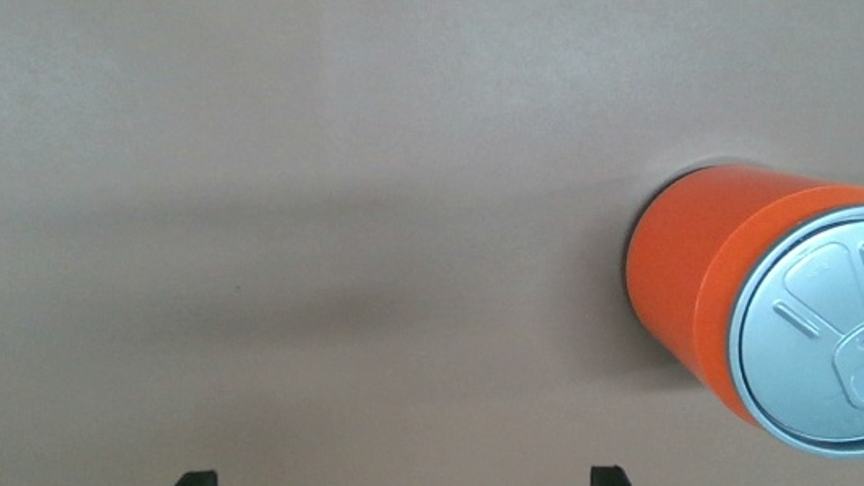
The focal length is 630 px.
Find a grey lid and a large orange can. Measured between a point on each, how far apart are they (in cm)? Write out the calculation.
Grey lid: pixel (845, 335), depth ≈ 38.6 cm
Large orange can: pixel (806, 295), depth ≈ 38.2 cm
Difference across the image ≈ 3.7 cm
Depth difference = 38.6 - 38.2 = 0.4 cm
Distance = sqrt(difference across the image^2 + depth difference^2) = sqrt(3.7^2 + 0.4^2) = 3.7 cm
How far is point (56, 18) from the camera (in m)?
0.538
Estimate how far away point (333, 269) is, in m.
0.586
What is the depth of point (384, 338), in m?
0.600
